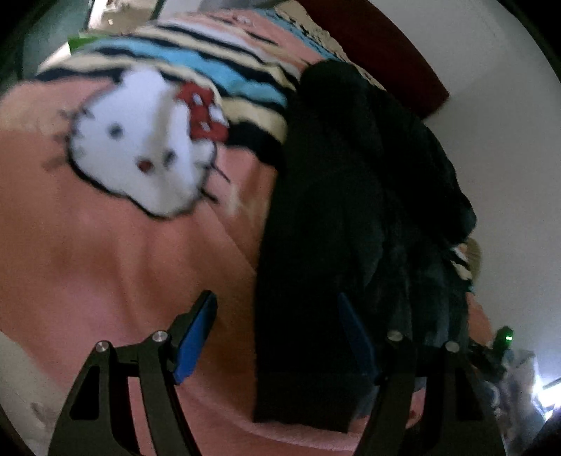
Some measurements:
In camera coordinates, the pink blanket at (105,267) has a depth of 9.5 centimeters.
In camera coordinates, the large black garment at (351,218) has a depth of 16.7 centimeters.
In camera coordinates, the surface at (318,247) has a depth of 14.3 centimeters.
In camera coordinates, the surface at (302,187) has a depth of 16.4 centimeters.
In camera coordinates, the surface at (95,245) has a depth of 9.5 centimeters.
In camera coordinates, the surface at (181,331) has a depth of 7.8 centimeters.
